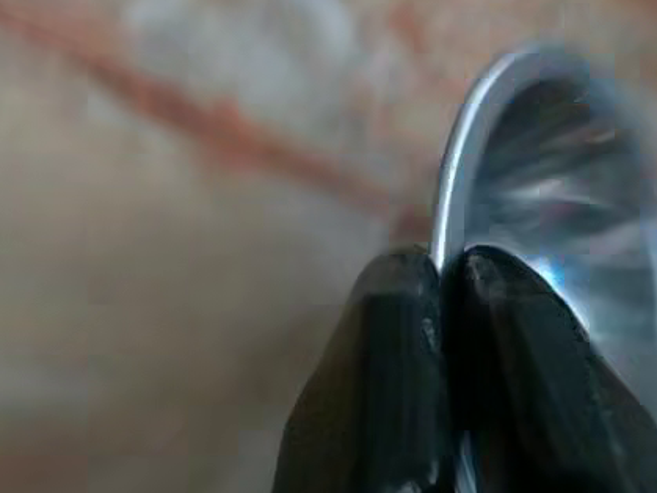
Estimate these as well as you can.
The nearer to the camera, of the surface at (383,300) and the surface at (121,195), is the surface at (383,300).
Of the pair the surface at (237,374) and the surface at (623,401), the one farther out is the surface at (237,374).
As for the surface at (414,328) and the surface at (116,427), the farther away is the surface at (116,427).
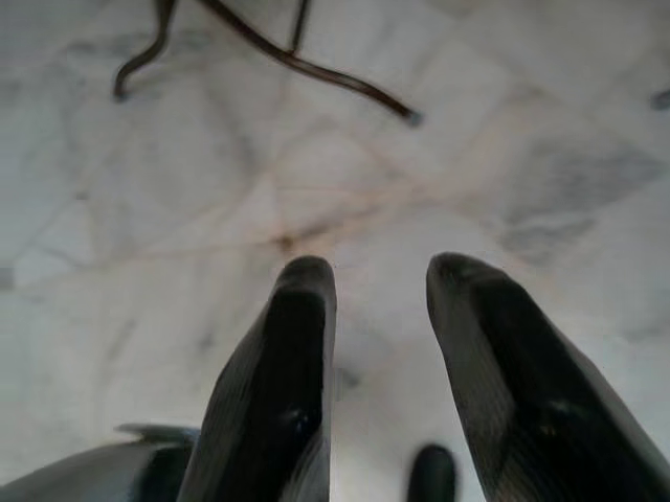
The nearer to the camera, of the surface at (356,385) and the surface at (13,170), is the surface at (356,385).
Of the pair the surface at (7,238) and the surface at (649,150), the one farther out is the surface at (7,238).
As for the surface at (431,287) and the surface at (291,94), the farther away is the surface at (291,94).
